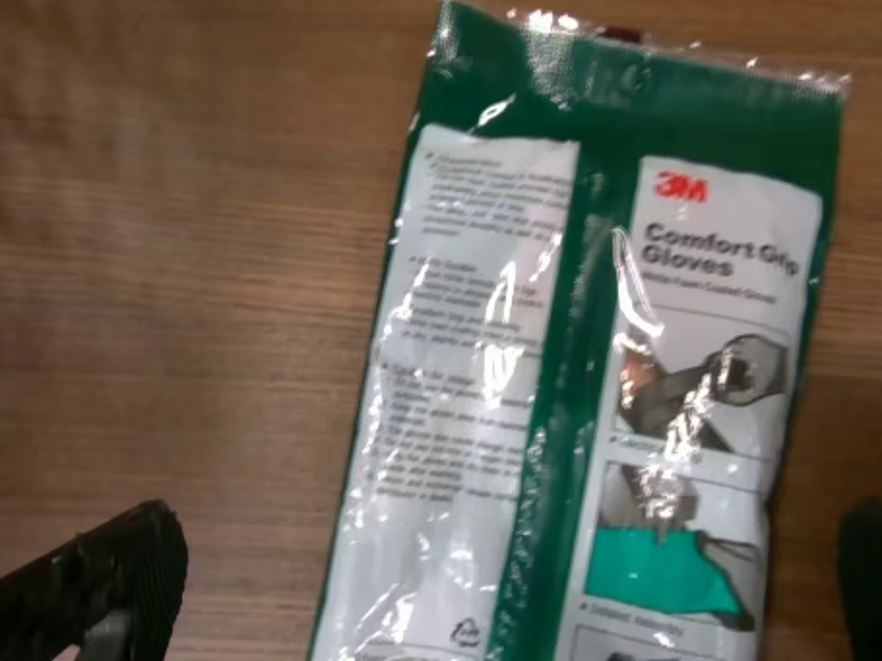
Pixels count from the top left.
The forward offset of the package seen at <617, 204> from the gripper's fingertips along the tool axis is 12 cm.
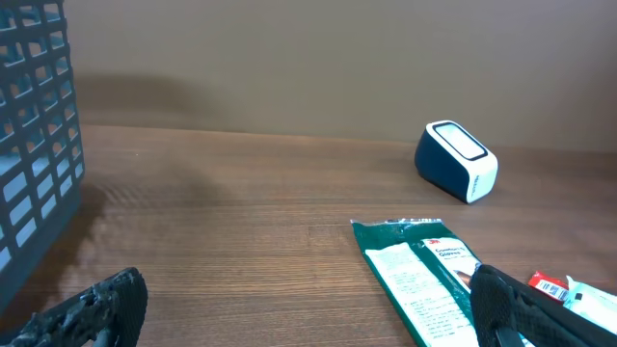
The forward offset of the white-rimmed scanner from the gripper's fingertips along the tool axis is 36 cm.
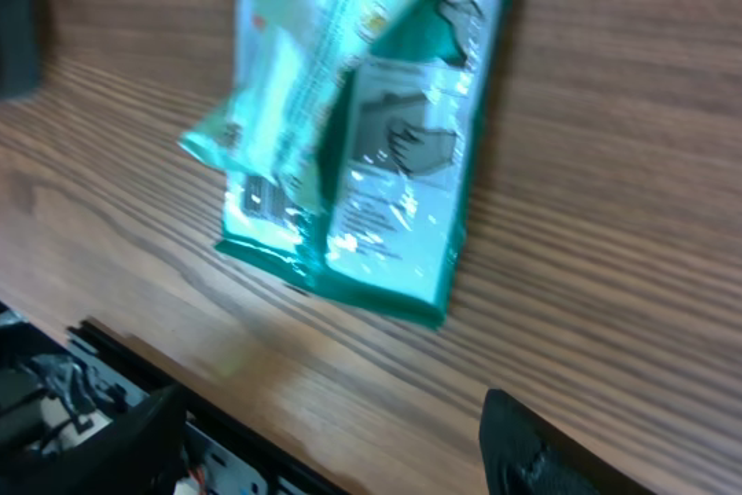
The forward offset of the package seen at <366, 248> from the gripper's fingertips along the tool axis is 13 cm.
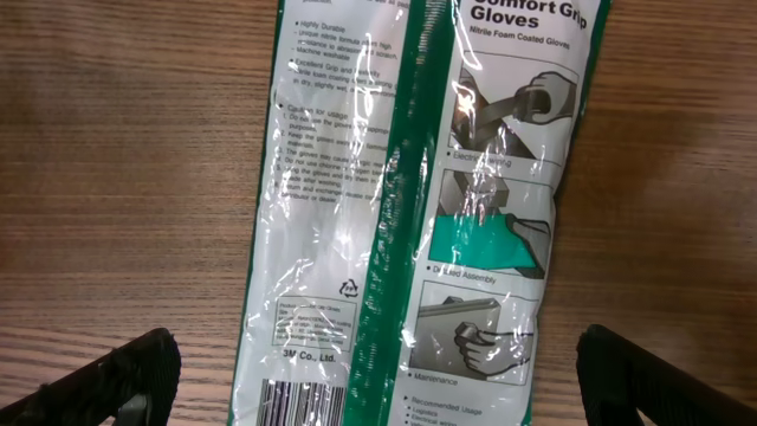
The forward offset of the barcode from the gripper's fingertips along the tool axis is 4 cm.
